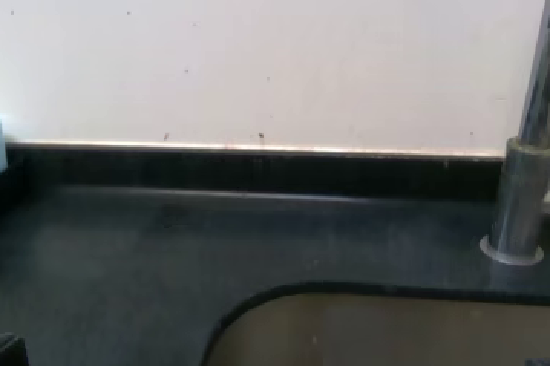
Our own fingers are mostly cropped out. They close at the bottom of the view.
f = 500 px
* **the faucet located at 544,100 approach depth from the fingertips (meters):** 0.283
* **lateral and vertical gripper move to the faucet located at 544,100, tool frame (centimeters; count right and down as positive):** 19.2, 3.6
